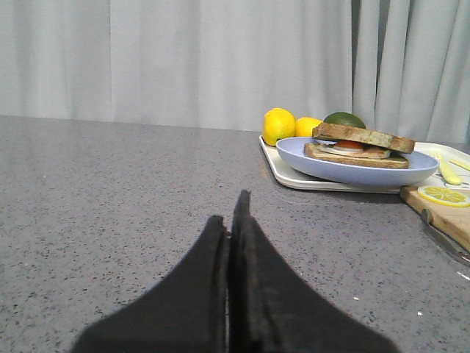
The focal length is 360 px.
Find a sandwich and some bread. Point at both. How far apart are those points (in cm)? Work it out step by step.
Sandwich: at (341, 143), depth ≈ 52.8 cm
Bread: at (395, 162), depth ≈ 50.2 cm
Offset across the image ≈ 7.1 cm
Depth offset = 52.8 − 50.2 = 2.6 cm
Straight-line distance = √(offset across the image² + depth offset²) = √(7.1² + 2.6²) = 7.6 cm
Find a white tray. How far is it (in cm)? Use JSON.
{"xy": [291, 178], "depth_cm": 49.9}
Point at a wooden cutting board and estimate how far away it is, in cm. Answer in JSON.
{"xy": [449, 220], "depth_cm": 37.1}
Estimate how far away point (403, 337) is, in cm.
23.4
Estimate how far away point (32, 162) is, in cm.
50.5
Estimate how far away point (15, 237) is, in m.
0.317
